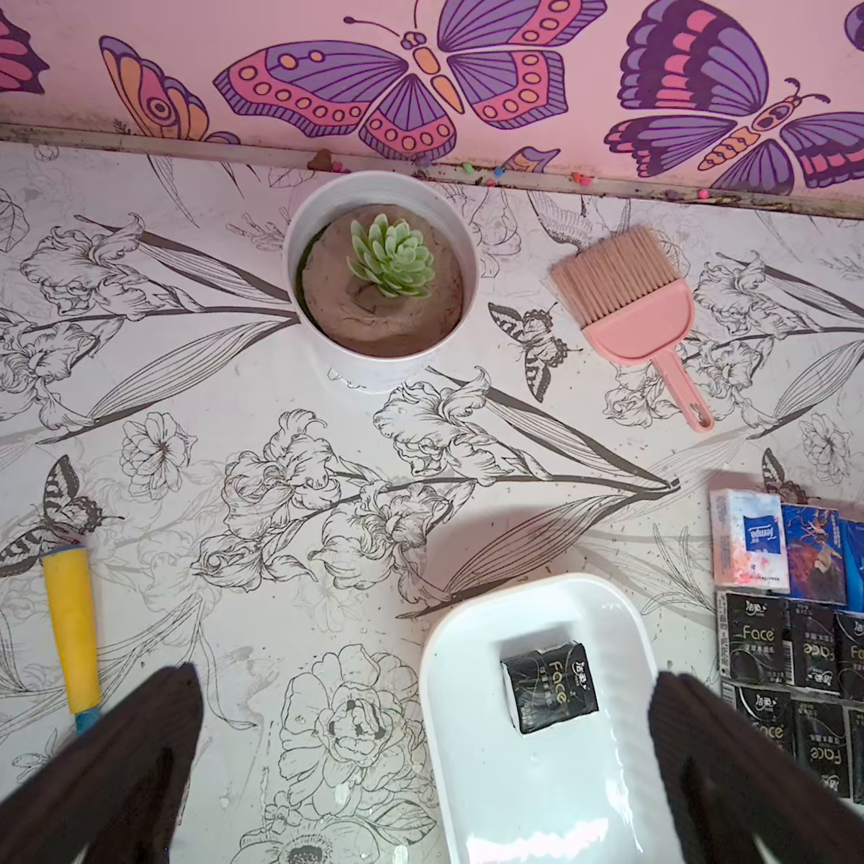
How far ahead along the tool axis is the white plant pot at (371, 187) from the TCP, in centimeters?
About 30.7 cm along the axis.
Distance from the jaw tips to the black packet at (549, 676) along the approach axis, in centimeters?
Approximately 17.9 cm.
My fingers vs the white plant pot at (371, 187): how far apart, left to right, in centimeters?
From here, 4.2 cm left.
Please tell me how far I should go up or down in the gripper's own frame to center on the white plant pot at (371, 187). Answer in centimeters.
You'd move 7.3 cm up.
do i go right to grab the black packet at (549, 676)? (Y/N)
Y
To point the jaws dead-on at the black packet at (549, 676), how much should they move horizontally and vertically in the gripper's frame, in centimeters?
The gripper should go 8.6 cm right and 23.0 cm down.
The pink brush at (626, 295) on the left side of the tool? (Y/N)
N
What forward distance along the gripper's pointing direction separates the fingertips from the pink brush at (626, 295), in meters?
0.403 m forward.
